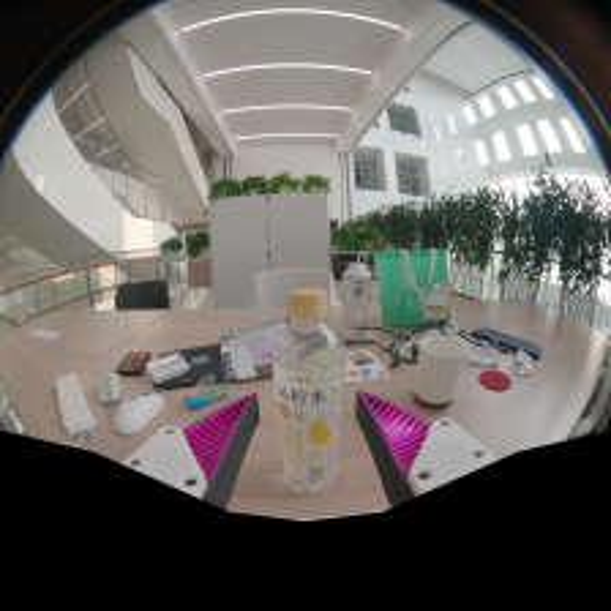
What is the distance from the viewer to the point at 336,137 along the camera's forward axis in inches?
297.10

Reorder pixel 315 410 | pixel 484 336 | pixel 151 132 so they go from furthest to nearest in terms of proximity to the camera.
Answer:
pixel 151 132
pixel 484 336
pixel 315 410

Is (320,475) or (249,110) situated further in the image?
(249,110)

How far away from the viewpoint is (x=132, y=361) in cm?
48.1

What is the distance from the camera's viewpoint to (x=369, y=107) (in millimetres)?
4844

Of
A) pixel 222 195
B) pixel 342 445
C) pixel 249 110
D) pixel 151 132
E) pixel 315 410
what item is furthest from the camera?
pixel 249 110

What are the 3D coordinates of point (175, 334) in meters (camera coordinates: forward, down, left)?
(0.735, 0.102, 0.448)

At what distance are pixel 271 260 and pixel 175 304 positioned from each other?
214.8cm

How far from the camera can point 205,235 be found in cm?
309.9

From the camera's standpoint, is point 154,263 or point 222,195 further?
point 154,263

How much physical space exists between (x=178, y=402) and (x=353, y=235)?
9.880 feet

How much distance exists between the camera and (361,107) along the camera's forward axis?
16.620ft

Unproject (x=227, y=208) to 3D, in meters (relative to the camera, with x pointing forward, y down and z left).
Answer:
(2.823, -1.249, 1.016)

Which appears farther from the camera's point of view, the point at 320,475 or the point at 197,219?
the point at 197,219

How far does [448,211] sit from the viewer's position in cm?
285.8

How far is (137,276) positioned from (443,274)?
511.7cm

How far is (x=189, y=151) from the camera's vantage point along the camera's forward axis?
17.139ft

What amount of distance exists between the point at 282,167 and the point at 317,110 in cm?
283.7

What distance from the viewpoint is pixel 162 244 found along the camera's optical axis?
9.517ft

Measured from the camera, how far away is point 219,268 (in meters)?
2.958

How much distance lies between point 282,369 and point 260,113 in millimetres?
8463

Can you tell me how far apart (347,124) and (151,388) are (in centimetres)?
893.4

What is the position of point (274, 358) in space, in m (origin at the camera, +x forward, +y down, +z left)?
(0.189, 0.044, 0.026)
